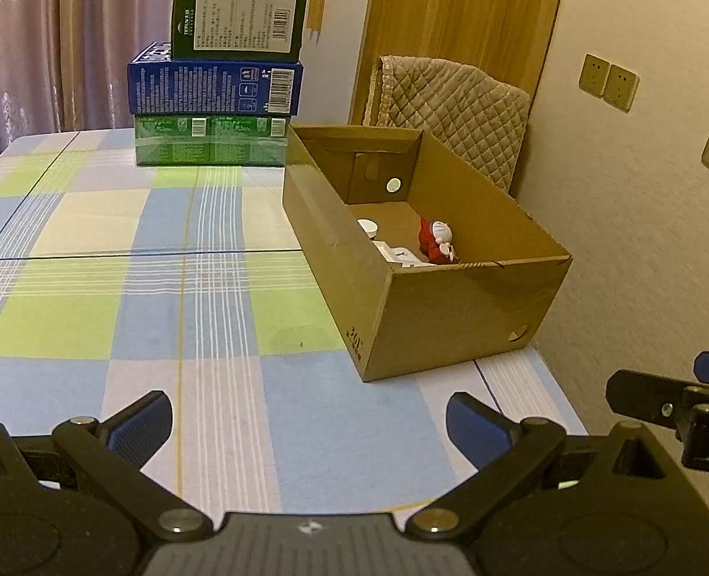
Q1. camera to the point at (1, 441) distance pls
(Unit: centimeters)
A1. 6.4 cm, roughly.

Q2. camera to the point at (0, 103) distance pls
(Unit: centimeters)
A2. 118.8 cm, roughly.

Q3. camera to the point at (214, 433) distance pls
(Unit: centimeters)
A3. 32.9 cm, roughly.

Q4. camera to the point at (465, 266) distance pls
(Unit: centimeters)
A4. 34.7 cm, roughly.

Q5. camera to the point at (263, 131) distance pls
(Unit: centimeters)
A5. 67.6 cm, roughly.

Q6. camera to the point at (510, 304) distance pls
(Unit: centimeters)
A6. 40.3 cm, roughly.

